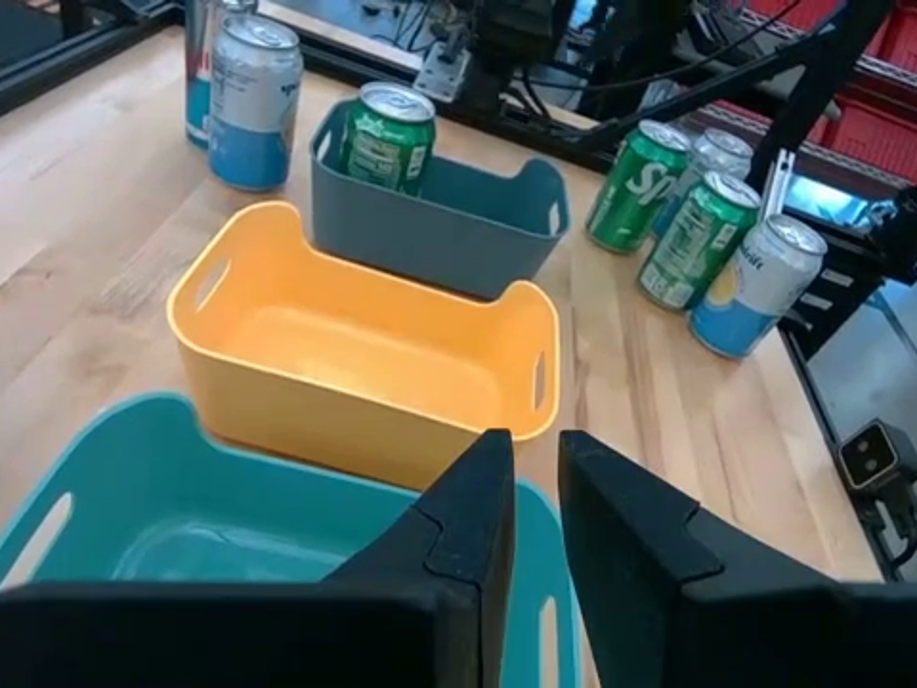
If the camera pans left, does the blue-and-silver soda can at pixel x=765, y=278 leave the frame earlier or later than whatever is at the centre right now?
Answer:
Earlier.
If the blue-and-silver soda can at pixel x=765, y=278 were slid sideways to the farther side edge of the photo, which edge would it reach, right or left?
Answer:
Left.
